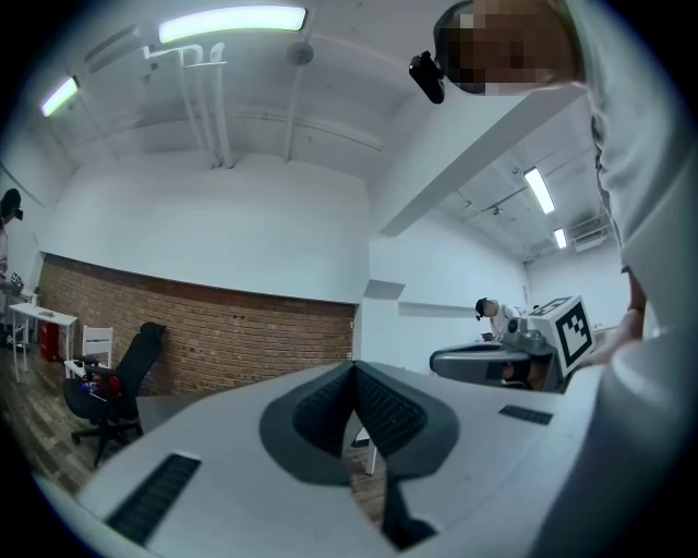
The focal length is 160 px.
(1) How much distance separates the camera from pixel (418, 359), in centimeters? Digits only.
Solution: 174.9
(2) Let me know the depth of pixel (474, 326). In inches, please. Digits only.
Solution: 88.1
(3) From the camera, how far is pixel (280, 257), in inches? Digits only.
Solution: 55.9
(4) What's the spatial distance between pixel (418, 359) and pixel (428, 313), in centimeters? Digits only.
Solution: 57.4
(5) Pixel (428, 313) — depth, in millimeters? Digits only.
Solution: 1933
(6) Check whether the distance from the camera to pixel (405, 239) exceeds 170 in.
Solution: no
